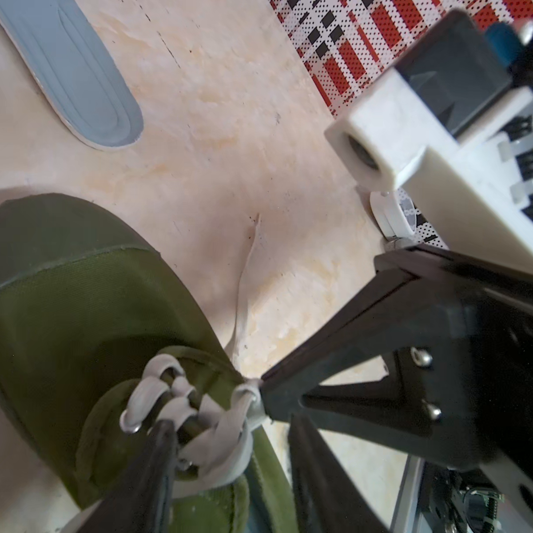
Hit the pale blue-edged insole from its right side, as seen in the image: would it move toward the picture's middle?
no

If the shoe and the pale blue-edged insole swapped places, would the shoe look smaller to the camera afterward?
yes

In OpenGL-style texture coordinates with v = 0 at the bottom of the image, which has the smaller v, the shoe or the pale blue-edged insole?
the shoe

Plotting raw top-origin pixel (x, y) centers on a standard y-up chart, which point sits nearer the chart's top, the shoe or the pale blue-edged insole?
the shoe

